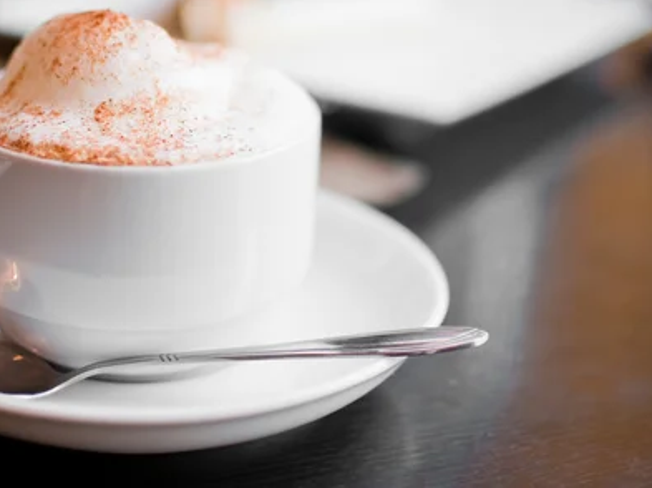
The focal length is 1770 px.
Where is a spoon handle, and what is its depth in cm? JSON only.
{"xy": [329, 347], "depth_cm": 41.5}
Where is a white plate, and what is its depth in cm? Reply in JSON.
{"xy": [372, 25], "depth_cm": 79.9}
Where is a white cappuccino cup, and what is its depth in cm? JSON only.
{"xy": [133, 243], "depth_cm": 40.2}
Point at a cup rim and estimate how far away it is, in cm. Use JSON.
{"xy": [128, 168], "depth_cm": 39.6}
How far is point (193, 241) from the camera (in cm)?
40.7
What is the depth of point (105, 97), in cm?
42.0
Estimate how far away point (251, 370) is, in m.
0.43
